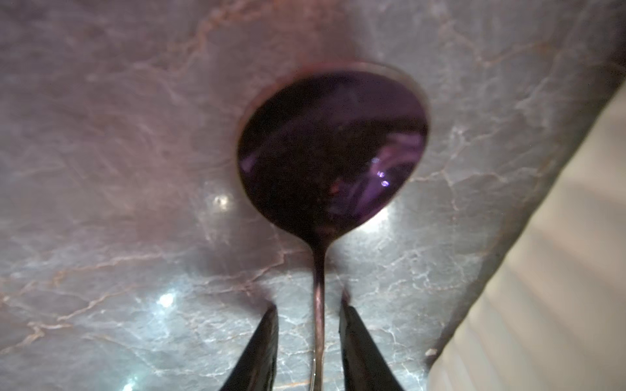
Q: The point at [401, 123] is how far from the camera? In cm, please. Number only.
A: 5.7
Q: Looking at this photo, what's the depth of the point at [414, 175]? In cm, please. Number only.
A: 6.6
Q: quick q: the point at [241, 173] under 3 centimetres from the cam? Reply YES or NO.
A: NO
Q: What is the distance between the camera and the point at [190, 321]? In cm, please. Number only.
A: 9.3
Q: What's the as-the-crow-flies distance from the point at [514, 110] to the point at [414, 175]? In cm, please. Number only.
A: 2.9
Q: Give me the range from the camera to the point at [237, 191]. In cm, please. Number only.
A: 6.5
